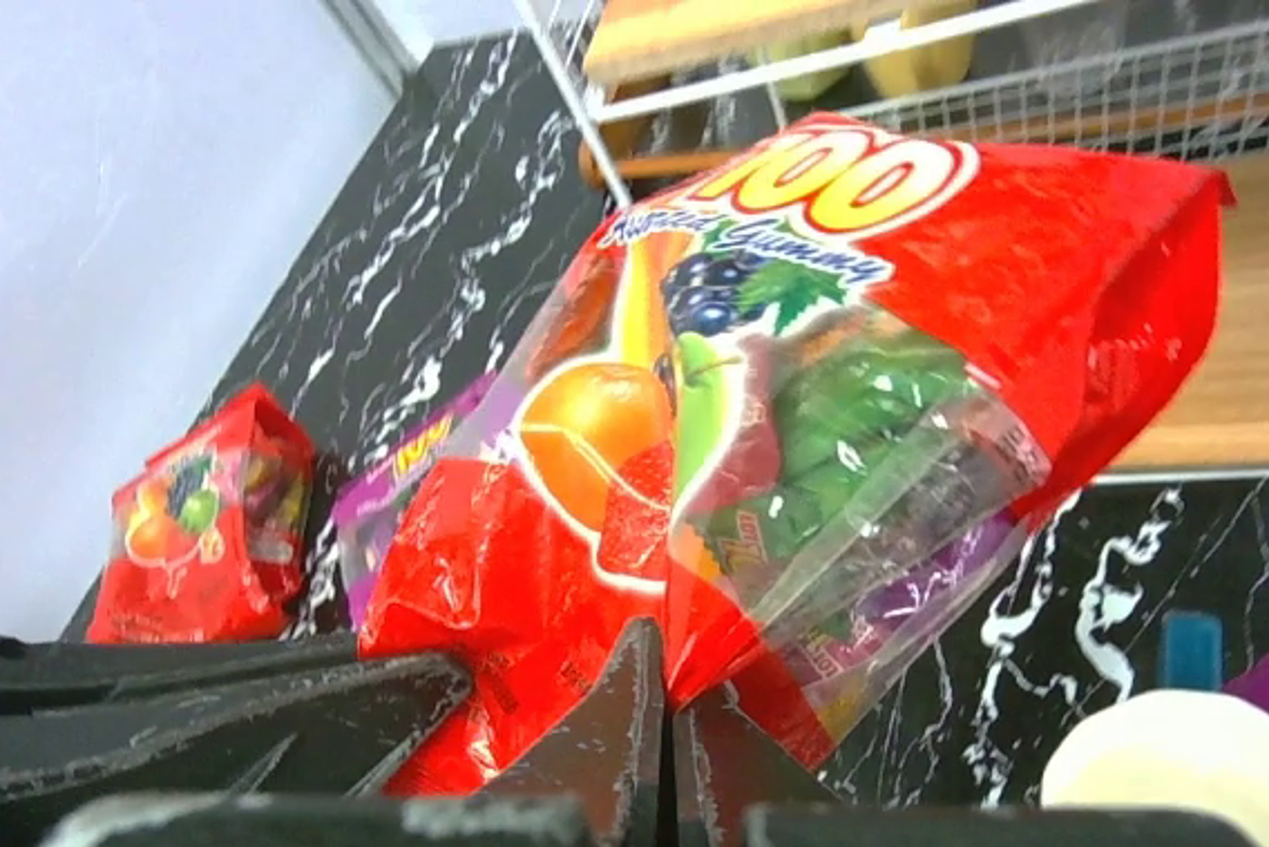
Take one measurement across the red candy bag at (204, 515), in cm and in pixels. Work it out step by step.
True span ≈ 13.2 cm
Edges: (114, 508), (301, 524)
Span in pixels = √((301 − 114)² + (524 − 508)²) = 188 px
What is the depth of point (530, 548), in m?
0.167
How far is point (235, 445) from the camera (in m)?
0.585
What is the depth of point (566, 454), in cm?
16.2
